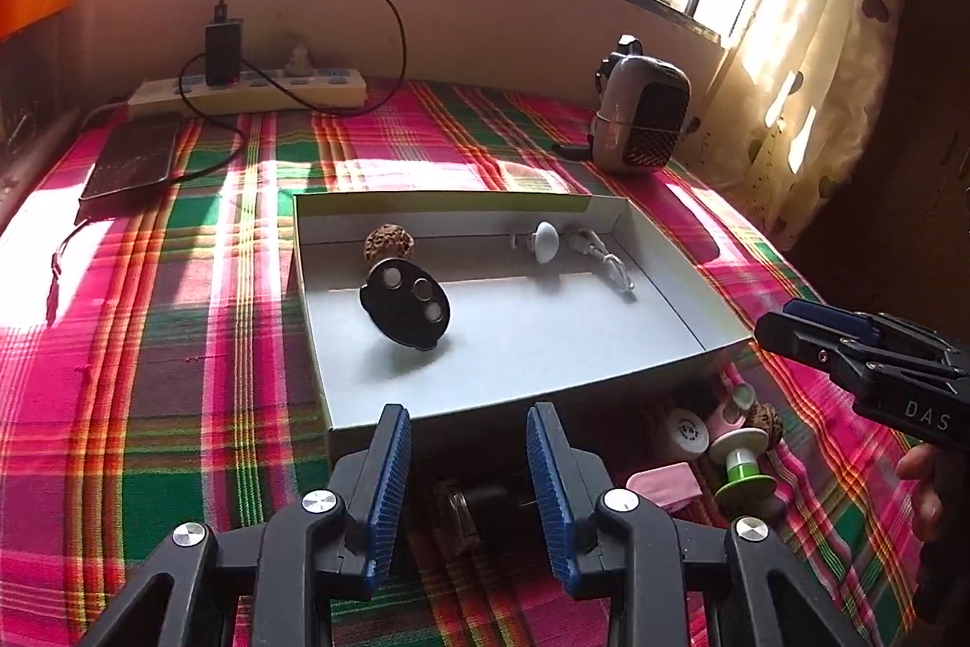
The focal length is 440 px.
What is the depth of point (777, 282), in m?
0.380
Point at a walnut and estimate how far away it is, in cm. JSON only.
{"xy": [385, 242], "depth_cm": 22.3}
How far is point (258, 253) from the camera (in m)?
0.237
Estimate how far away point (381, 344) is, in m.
0.210
